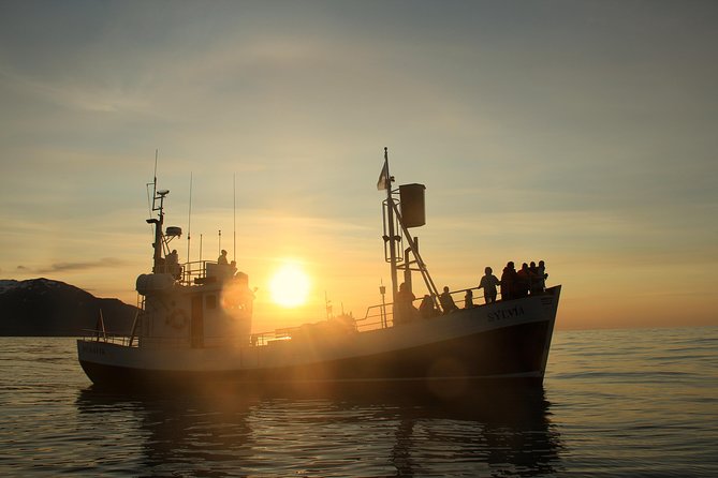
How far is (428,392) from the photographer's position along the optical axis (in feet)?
70.9

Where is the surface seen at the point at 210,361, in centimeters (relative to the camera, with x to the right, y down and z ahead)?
(-667, 554, 2533)

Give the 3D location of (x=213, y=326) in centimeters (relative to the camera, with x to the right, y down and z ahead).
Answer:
(-704, 422, 2709)

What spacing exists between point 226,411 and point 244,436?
5451 millimetres

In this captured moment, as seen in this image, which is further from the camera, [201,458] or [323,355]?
[323,355]

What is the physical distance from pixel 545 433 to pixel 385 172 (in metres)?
13.7

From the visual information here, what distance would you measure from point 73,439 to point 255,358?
393 inches

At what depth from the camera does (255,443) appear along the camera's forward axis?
44.7 feet

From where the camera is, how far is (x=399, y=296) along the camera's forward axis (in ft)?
74.8

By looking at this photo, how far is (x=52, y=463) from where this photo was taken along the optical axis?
12102mm

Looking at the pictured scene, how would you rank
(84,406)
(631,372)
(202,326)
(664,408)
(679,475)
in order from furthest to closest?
(631,372)
(202,326)
(84,406)
(664,408)
(679,475)

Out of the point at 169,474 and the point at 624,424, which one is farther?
the point at 624,424

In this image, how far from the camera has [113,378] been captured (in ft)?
93.9

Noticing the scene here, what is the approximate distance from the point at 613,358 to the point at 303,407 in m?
35.9

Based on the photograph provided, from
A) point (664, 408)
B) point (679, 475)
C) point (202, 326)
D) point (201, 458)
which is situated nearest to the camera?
point (679, 475)

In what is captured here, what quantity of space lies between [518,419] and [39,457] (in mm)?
12211

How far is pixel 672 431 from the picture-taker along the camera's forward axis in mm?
14180

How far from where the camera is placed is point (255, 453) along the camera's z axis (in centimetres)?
1241

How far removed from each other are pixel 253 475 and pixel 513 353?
13157mm

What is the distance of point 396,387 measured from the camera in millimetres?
22141

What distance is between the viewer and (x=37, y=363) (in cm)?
5494

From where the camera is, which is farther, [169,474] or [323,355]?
[323,355]

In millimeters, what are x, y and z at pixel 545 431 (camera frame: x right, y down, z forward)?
(4758, 4909, 14320)
